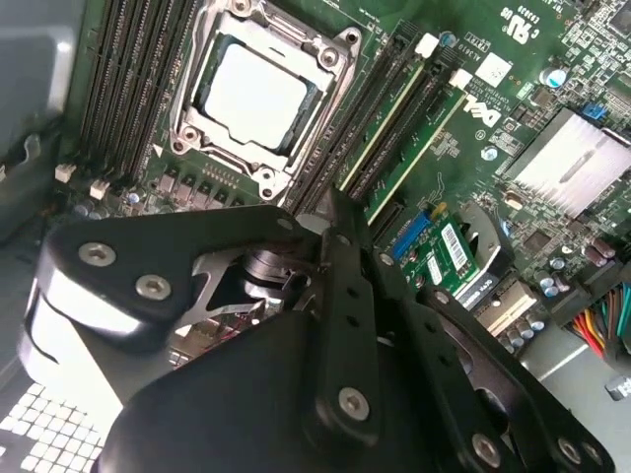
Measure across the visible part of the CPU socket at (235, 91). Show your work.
Actual size ~ 7.8 cm
Edges: (182, 76), (329, 119)
Apparent size = sqrt((329 - 182)**2 + (119 - 76)**2) = 153 px
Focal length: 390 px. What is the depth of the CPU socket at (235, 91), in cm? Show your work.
Depth = focal length * actual size / apparent size = 390 * 7.8 / 153 = 19.9 cm
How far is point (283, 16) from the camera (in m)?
0.179
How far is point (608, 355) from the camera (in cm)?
20.9
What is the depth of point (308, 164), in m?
0.220
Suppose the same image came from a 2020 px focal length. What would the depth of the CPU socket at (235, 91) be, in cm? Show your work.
Depth = focal length * actual size / apparent size = 2020 * 7.8 / 153 = 103.0 cm
